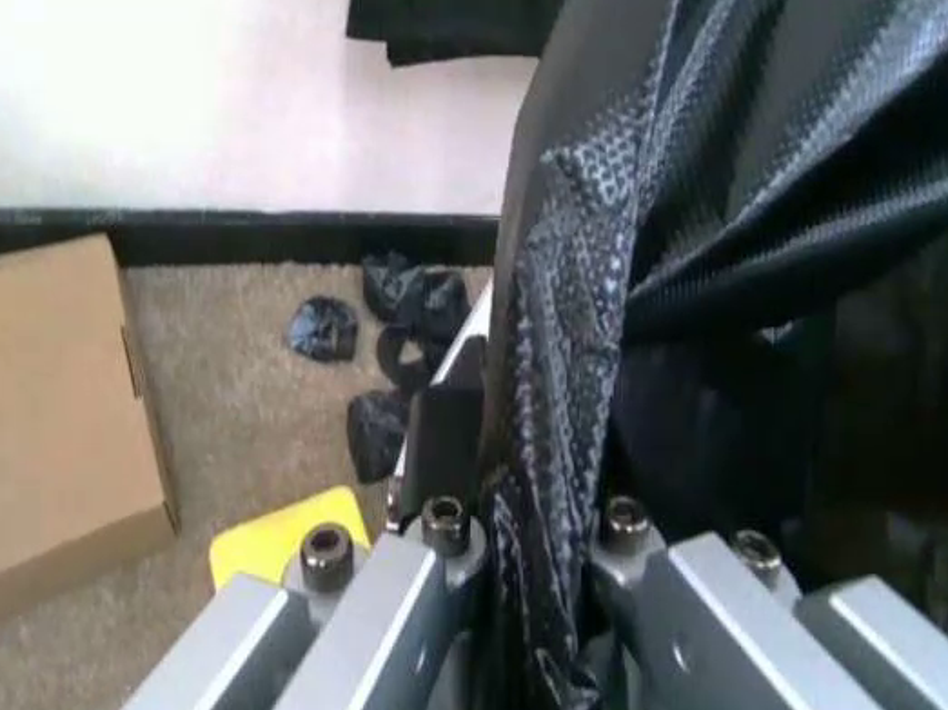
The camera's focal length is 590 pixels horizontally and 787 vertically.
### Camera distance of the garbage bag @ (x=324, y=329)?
The distance between the lens and the garbage bag @ (x=324, y=329) is 54.9 cm.

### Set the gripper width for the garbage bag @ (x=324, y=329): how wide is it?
The garbage bag @ (x=324, y=329) measures 6.2 cm across.

